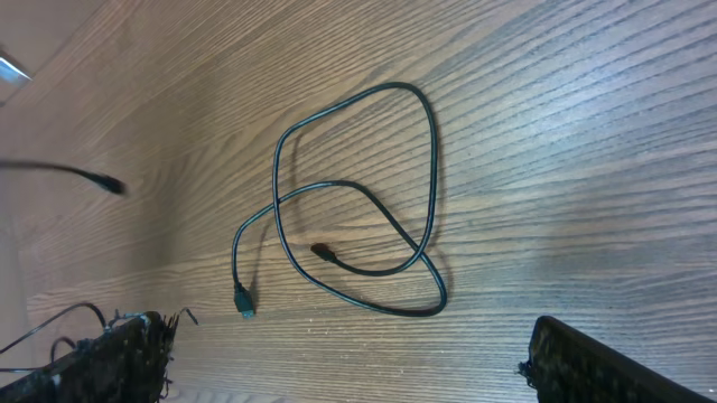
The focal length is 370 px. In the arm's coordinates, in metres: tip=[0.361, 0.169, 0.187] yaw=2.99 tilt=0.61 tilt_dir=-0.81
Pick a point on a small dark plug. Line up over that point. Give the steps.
Small dark plug: pixel (319, 247)
Going straight down, the gripper lands at: (486, 231)
Error right in the image ≈ -0.146 m
Error up in the image ≈ -0.027 m
Image right, in the arm's axes = (cos(yaw), sin(yaw)) = (cos(2.99), sin(2.99)) = (-0.989, 0.151)
Image up, in the arm's axes = (-sin(yaw), cos(yaw)) = (-0.151, -0.989)
Move = error right × image right + error up × image up = -0.146 × (-0.989, 0.151) + (-0.027) × (-0.151, -0.989) = (0.148, 0.005) m
Goal = tip + move = (0.361, 0.169) + (0.148, 0.005) = (0.509, 0.174) m
Distance to move = √(0.148² + 0.005²) = 0.148 m
Already lined up (within 0.02 m)? 0.148 ≥ 0.02, so no
